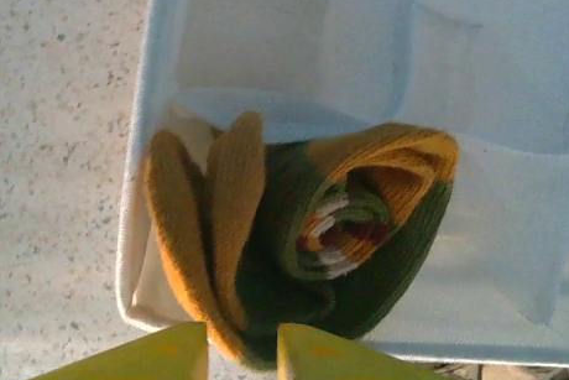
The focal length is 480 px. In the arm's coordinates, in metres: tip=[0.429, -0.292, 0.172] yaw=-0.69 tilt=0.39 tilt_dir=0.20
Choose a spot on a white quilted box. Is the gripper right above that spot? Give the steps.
White quilted box: pixel (484, 36)
Going straight down, the gripper lands at: (216, 291)
Error right in the image: about 0.160 m
Error up in the image: about 0.075 m
Image right, in the arm's axes = (cos(yaw), sin(yaw)) = (cos(-0.69), sin(-0.69)) = (0.771, -0.637)
Image up, in the arm's axes = (-sin(yaw), cos(yaw)) = (0.637, 0.771)
Move = error right * image right + error up * image up = 0.160 * (0.771, -0.637) + 0.075 * (0.637, 0.771) = (0.171, -0.044) m
Target = tip + move = (0.429, -0.292) + (0.171, -0.044) = (0.600, -0.336) m
Distance to move = sqrt(0.171^2 + (-0.044)^2) = 0.177 m
Lined up (within 0.02 m)? 0.177 >= 0.02, so no
